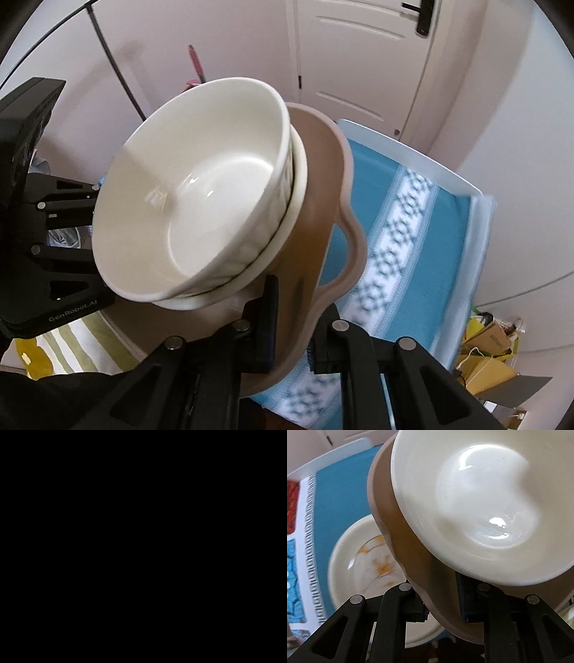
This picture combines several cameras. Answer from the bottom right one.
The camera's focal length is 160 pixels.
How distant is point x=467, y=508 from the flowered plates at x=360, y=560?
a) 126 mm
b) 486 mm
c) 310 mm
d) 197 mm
d
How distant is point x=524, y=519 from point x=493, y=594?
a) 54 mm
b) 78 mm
b
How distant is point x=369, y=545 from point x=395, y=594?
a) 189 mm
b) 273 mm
a
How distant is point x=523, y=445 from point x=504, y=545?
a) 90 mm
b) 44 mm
a
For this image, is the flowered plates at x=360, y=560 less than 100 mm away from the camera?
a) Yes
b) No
b
